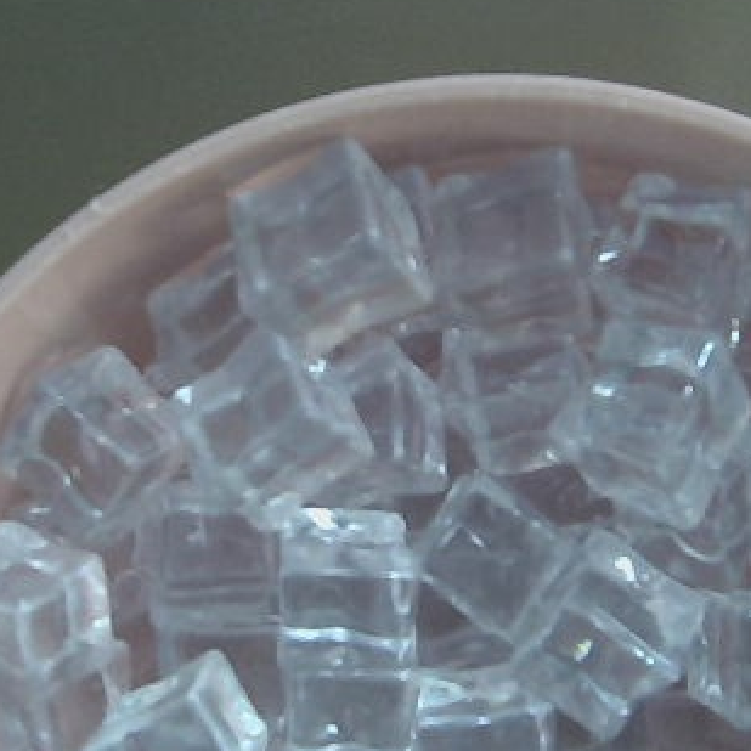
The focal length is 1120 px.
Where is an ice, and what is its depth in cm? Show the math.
Pixel: (326, 244)
Opposite edges: (239, 287), (410, 211)
Span in pixels = √((410 − 239)² + (287 − 211)²) = 187 px
Physical span ≈ 2.9 cm
Depth = focal length × physical span / span in pixels = 1120 × 2.9 / 187 = 17.4 cm
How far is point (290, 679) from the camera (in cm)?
19.7
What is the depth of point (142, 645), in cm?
20.5
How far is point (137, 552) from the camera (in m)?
0.20
